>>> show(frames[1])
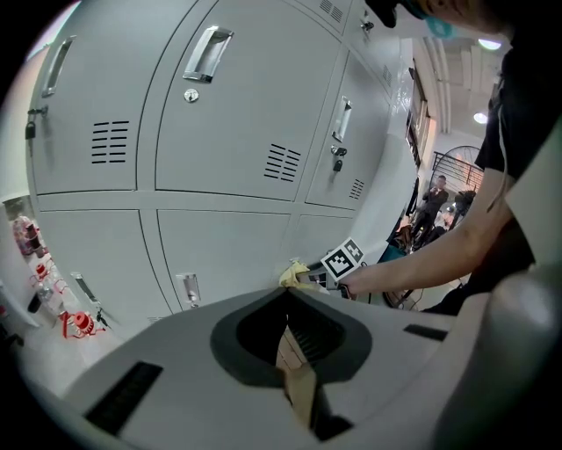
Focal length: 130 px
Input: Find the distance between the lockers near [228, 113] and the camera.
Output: 158 millimetres
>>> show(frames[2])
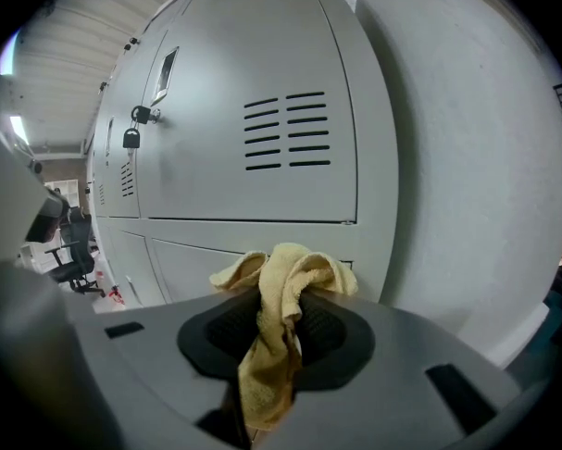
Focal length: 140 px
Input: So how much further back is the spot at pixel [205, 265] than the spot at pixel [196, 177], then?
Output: 24 millimetres
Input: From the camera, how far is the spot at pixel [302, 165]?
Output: 93 millimetres
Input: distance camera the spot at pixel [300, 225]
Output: 104 millimetres
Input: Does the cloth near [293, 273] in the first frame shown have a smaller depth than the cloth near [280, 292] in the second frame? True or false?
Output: false
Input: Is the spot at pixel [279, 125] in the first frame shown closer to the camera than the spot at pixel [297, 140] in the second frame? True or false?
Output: false
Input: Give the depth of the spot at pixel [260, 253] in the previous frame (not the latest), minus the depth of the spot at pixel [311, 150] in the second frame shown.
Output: 232 millimetres
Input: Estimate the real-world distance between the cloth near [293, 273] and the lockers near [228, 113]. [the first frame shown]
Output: 409 millimetres
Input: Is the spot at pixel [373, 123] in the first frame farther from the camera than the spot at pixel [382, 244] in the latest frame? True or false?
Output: true
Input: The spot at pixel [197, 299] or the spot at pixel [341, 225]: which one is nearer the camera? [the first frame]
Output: the spot at pixel [197, 299]
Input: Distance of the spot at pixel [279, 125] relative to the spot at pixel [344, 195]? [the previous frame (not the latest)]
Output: 281 millimetres
